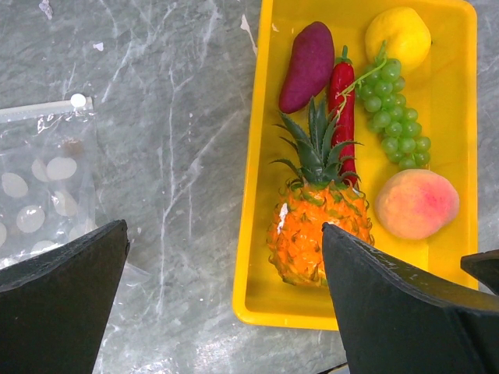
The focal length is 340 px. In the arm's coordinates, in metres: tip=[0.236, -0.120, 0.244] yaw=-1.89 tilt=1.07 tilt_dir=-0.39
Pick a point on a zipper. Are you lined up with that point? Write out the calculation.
Zipper: pixel (18, 113)
Spot straight below the gripper: (205, 241)
Offset right in the image ≈ -0.213 m
Offset up in the image ≈ 0.138 m
Image right, in the arm's axes = (cos(yaw), sin(yaw)) = (cos(-1.89), sin(-1.89)) = (-0.314, -0.949)
Image up, in the arm's axes = (-sin(yaw), cos(yaw)) = (0.949, -0.314)
Move = offset right × image right + offset up × image up = -0.213 × (-0.314, -0.949) + 0.138 × (0.949, -0.314) = (0.198, 0.159) m
Target = tip + move = (0.236, -0.120) + (0.198, 0.159) = (0.434, 0.039) m
Length of the move = √(0.198² + 0.159²) = 0.254 m
Lined up (within 0.02 m)? 0.254 ≥ 0.02, so no
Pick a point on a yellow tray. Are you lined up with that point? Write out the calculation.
Yellow tray: pixel (273, 303)
Spot straight below the gripper: (205, 241)
Offset right in the image ≈ 0.072 m
Offset up in the image ≈ -0.064 m
Image right, in the arm's axes = (cos(yaw), sin(yaw)) = (cos(-1.89), sin(-1.89)) = (-0.314, -0.949)
Image up, in the arm's axes = (-sin(yaw), cos(yaw)) = (0.949, -0.314)
Move = offset right × image right + offset up × image up = 0.072 × (-0.314, -0.949) + (-0.064) × (0.949, -0.314) = (-0.083, -0.048) m
Target = tip + move = (0.236, -0.120) + (-0.083, -0.048) = (0.153, -0.168) m
Length of the move = √((-0.083)² + (-0.048)²) = 0.096 m
Lined up (within 0.02 m)? 0.096 ≥ 0.02, so no
